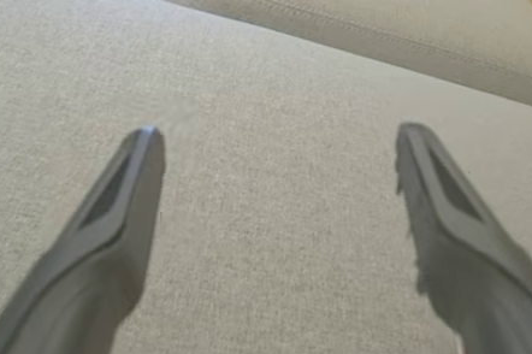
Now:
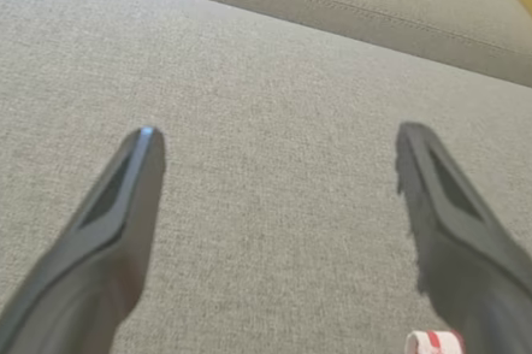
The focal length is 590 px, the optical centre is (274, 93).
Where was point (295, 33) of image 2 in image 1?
[350, 60]
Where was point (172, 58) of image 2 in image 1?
[244, 79]
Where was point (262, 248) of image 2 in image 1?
[330, 242]
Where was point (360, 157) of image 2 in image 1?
hidden
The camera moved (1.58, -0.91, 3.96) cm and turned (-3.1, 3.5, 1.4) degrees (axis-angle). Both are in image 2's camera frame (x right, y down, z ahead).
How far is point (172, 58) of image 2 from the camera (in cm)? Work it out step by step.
Match in image 1: (244, 79)
Lens distortion: small
Corrected for the turn = (244, 79) rotated by (3.1, -3.5, -1.4) degrees = (207, 48)
Parallax in x = 207 - 172 = 35 px
Pixels from centre = 207 - 274 = -67 px
Depth = (focal length * move right - pixels from centre * move ahead) / parallax = (590 * 1.58 - (-67) * 3.96) / 35 = (932.2 - (-265.32)) / 35 = 1197.52 / 35 = 34.2 cm
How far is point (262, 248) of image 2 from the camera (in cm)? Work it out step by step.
Match in image 1: (330, 242)
Lens distortion: small
Corrected for the turn = (330, 242) rotated by (3.1, -3.5, -1.4) degrees = (297, 207)
Parallax in y = 207 - 248 = -41 px
Pixels from centre = 207 - 93 = 114 px
Depth = (focal length * move down - pixels from centre * move ahead) / parallax = (590 * (-0.91) - 114 * 3.96) / (-41) = (-536.9 - 451.44) / (-41) = -988.34 / (-41) = 24.1 cm
